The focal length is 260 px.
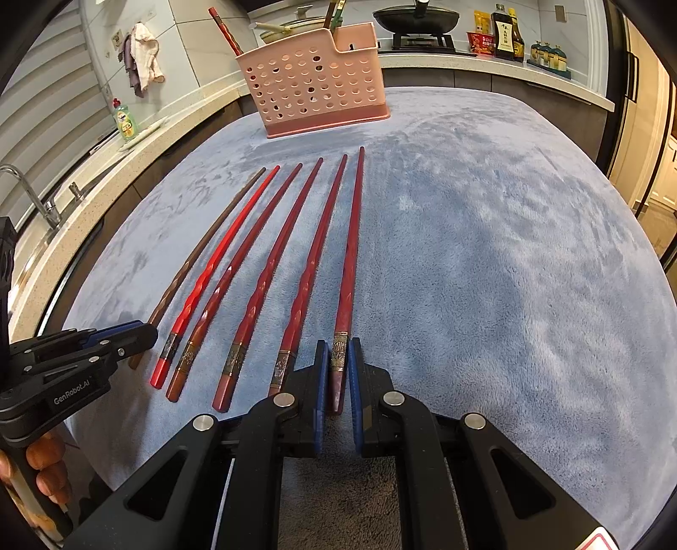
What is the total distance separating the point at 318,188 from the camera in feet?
0.705

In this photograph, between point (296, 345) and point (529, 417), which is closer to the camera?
point (529, 417)

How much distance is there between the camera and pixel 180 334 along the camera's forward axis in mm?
149

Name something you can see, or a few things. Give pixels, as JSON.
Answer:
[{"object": "wok", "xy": [417, 16]}, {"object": "sink tap", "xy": [30, 195]}]

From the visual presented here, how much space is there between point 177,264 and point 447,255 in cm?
21.4

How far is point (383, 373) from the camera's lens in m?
0.095

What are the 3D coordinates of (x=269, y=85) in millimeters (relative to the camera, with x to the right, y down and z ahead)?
(-95, -268, 270)

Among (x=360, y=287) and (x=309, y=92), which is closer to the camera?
(x=360, y=287)

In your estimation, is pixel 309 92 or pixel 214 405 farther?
pixel 309 92

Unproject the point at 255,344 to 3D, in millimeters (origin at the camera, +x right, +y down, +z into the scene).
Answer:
(-46, 33, 136)

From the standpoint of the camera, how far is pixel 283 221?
197 millimetres

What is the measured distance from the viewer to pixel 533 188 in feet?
0.541

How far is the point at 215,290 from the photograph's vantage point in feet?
0.533

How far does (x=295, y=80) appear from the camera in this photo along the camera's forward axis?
261mm

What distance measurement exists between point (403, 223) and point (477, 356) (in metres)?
0.098

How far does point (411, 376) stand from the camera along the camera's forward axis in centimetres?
10.9

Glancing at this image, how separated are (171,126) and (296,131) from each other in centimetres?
38.8

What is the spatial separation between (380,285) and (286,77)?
1.006 feet
